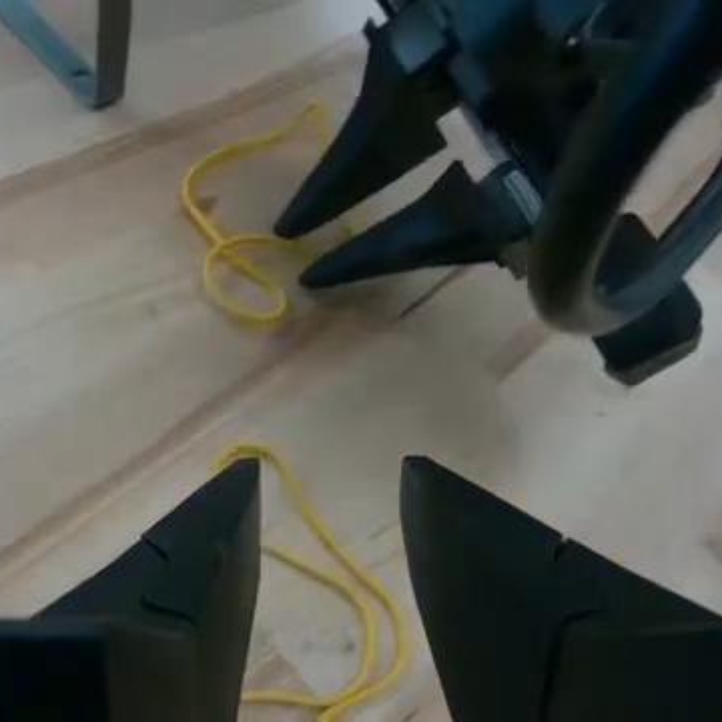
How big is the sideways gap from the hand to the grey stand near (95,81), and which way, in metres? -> 0.083 metres left
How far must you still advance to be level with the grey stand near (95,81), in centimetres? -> 18.5 centimetres
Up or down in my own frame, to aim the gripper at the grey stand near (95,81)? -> up
